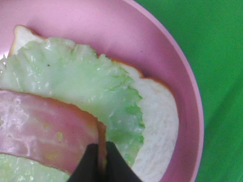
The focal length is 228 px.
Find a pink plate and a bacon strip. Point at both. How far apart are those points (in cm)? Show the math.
Pink plate: pixel (188, 114), depth ~ 17.0 cm
Bacon strip: pixel (28, 127), depth ~ 13.8 cm
Difference in the image plane ~ 10.9 cm
Depth difference = 17.0 - 13.8 = 3.2 cm
Distance = sqrt(difference in the image plane**2 + depth difference**2) = sqrt(10.9**2 + 3.2**2) = 11.4 cm
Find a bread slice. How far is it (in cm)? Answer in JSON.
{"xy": [156, 118], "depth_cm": 16.5}
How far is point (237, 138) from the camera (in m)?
0.206
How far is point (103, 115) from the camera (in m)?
0.157
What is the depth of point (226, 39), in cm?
19.3
